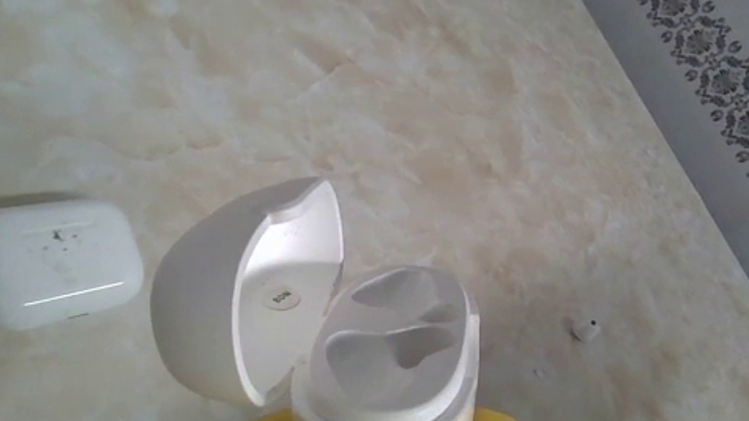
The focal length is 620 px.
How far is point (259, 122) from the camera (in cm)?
33.9
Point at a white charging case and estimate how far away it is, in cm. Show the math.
Position in the image: (41, 265)
Endpoints: (36, 206), (63, 319)
Apparent span = √((63 - 36)² + (319 - 206)²) = 116 px
Actual span ≈ 4.2 cm
Depth = focal length · actual span / apparent span = 620 · 4.2 / 116 = 22.4 cm
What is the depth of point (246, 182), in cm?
31.4
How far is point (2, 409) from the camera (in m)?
0.205
